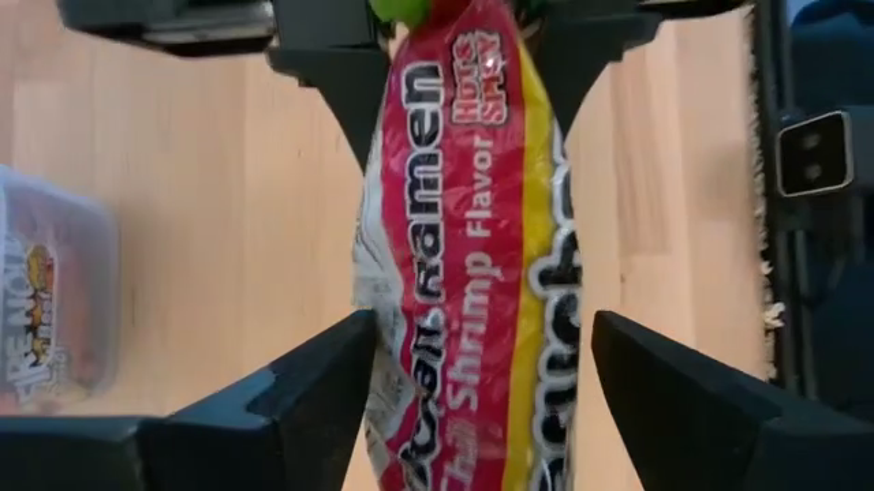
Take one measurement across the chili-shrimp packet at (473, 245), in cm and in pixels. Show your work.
Physical size ≈ 5.0 cm
Edge pixels: (354, 245), (576, 245)
Apparent size = 576 - 354 = 222 px
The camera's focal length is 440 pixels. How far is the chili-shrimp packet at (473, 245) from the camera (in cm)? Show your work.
Depth = focal length * physical size / apparent size = 440 * 5.0 / 222 = 9.9 cm
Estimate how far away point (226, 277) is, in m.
0.274
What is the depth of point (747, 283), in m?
0.292
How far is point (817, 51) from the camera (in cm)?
29.9
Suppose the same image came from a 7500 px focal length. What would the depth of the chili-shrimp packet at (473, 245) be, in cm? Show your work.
Depth = focal length * physical size / apparent size = 7500 * 5.0 / 222 = 168.9 cm
